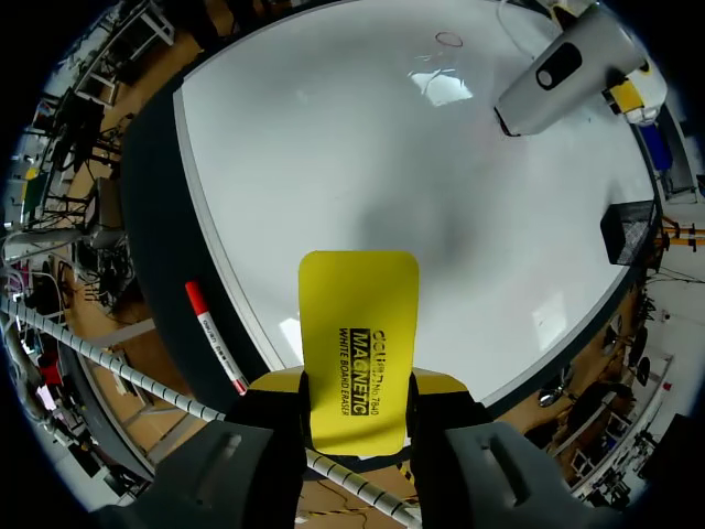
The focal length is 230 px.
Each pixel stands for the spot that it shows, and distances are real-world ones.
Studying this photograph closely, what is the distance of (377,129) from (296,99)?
92 mm

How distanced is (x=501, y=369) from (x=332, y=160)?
27.6cm

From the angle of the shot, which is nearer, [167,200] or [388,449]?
[388,449]

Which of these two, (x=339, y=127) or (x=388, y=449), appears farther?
(x=339, y=127)

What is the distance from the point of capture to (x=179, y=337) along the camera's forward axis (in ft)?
0.711

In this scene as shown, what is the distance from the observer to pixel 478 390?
0.206m

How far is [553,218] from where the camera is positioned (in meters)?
0.188

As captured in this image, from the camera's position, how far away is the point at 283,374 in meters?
0.089

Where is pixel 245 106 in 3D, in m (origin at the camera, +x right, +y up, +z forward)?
(-0.125, 0.180, 0.187)

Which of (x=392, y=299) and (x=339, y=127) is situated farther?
(x=339, y=127)

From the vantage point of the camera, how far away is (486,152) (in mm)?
185

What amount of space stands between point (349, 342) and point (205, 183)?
0.225m

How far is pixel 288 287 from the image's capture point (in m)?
0.201

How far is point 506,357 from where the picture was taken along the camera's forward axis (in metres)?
0.202

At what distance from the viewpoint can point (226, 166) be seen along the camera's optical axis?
0.633 ft

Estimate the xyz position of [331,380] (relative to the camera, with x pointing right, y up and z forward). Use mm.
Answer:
(-11, -46, 89)

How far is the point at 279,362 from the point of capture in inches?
8.15

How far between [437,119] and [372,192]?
104 millimetres

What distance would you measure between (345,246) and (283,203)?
6.8 cm

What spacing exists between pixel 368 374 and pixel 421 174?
0.171 m

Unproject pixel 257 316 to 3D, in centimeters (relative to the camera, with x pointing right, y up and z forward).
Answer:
(-9.6, -4.5, 20.4)
